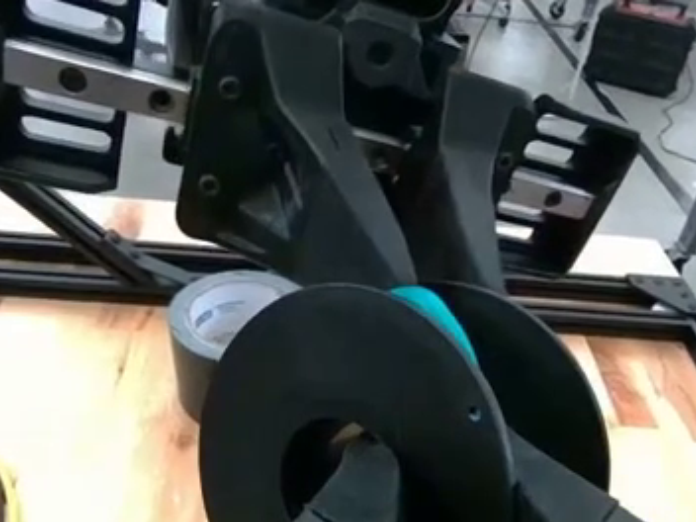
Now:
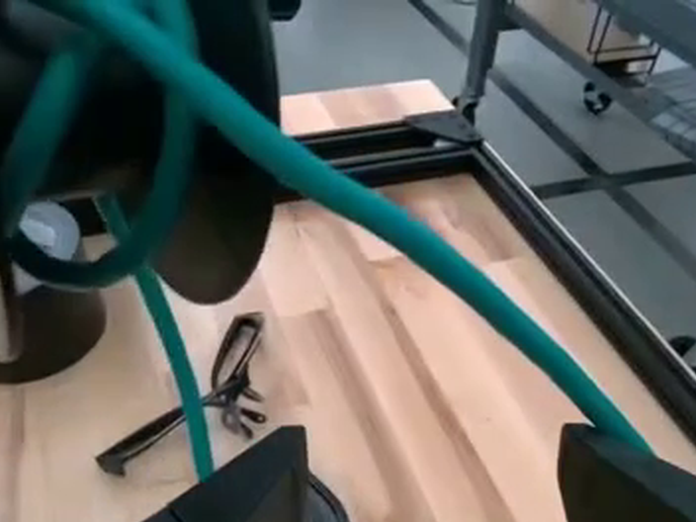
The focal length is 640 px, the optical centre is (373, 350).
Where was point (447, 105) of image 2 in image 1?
[671, 270]
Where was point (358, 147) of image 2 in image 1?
[574, 292]
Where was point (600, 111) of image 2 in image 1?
out of view
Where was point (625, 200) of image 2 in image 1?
out of view
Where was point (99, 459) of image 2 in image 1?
out of view
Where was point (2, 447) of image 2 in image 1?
[199, 487]
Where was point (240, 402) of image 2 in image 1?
hidden
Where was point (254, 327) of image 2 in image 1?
hidden
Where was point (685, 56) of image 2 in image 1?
out of view
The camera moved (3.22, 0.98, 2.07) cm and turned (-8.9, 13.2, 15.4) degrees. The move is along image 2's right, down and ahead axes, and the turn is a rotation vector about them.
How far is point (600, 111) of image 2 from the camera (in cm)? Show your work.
Match in image 1: out of view, so can't triangulate
Depth ≈ 242.6 cm
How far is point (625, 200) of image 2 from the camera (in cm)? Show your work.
Match in image 1: out of view, so can't triangulate
Depth ≈ 203.1 cm
